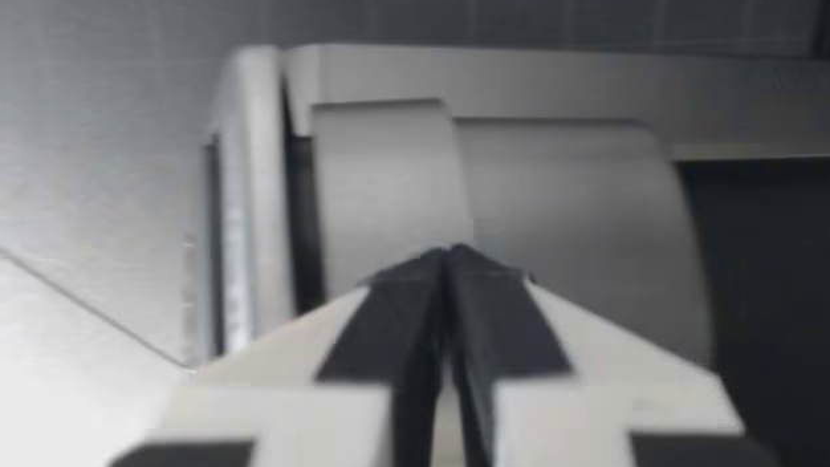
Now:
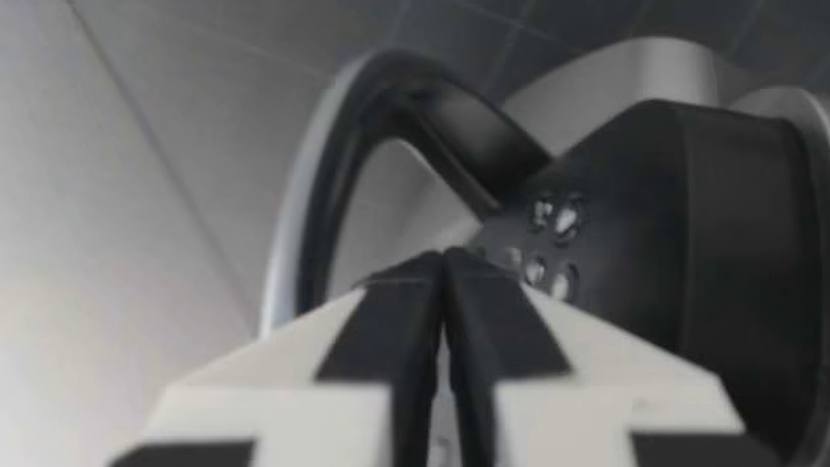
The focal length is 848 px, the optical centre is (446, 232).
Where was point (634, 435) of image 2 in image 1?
on the gripper
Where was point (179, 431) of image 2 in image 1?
on the gripper
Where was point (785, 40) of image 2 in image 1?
out of view
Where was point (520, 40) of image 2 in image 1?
hidden
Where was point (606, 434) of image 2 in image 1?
on the gripper
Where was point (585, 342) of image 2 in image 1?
on the gripper
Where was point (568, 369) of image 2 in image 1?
on the gripper
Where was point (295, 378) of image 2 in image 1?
on the gripper
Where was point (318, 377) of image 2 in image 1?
on the gripper
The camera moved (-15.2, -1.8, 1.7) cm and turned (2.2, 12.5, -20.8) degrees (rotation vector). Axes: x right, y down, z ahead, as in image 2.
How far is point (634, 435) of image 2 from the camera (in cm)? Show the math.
Match in image 1: it moves with the camera, so can't triangulate
Depth ~ 6.1 cm
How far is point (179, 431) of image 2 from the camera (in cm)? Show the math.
Match in image 1: it moves with the camera, so can't triangulate
Depth ~ 6.2 cm
